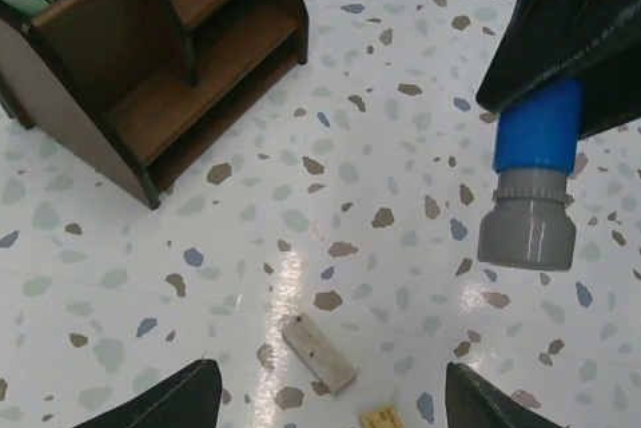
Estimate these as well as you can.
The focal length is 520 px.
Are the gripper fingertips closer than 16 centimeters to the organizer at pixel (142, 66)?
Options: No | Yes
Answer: No
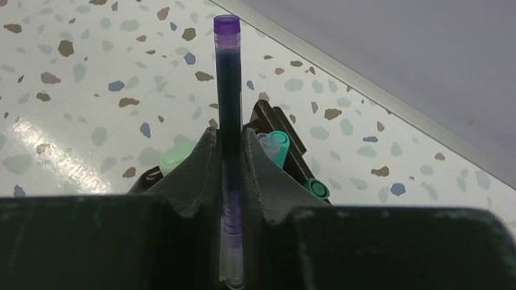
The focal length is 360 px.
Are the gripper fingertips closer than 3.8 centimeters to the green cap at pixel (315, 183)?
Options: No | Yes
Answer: No
